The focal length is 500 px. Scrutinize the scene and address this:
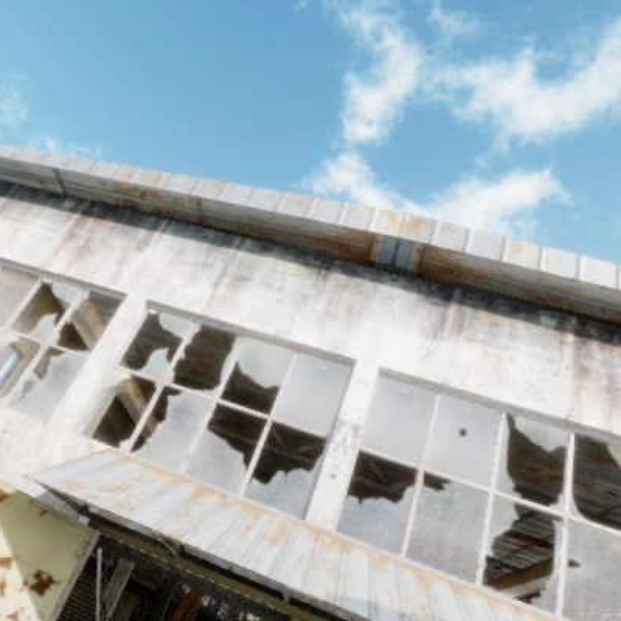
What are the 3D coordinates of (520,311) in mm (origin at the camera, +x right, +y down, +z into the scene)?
(3304, 64, 8607)

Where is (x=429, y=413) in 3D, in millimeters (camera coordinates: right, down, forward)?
(2860, 2605, 12660)

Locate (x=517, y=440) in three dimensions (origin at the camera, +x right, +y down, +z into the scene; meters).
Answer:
(4.78, 3.11, 12.27)

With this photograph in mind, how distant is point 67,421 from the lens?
22.8 ft

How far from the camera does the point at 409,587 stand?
5.34m

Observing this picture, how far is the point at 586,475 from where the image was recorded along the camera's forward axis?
12.5 meters

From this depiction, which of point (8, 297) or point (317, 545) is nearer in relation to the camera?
point (317, 545)

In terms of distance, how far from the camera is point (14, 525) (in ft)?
17.2

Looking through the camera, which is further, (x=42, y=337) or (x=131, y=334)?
(x=42, y=337)

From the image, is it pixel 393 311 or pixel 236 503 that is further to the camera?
pixel 393 311

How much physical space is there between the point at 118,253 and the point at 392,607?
7292mm

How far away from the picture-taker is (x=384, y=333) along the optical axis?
27.0ft

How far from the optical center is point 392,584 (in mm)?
5269

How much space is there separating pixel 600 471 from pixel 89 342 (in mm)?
12189

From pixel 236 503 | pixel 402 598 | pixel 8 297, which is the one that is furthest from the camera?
pixel 8 297

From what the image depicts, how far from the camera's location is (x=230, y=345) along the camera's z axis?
13.0 metres

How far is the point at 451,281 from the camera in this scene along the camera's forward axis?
9.03 metres

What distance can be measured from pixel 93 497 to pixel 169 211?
6.11 metres

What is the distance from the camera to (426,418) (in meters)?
12.9

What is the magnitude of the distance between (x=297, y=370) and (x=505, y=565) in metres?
12.9

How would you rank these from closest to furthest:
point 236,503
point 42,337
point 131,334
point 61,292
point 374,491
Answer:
point 236,503
point 131,334
point 61,292
point 42,337
point 374,491

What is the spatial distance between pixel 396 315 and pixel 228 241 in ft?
10.9

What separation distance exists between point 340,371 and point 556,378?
542cm
